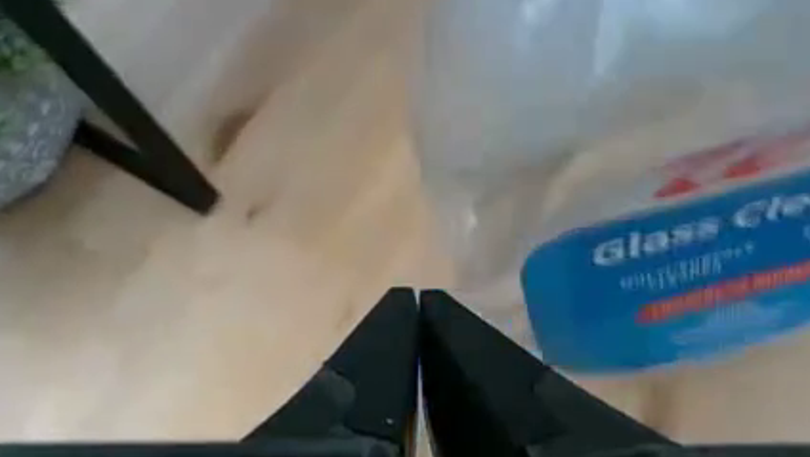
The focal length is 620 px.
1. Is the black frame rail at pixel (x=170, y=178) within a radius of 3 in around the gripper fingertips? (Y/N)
N
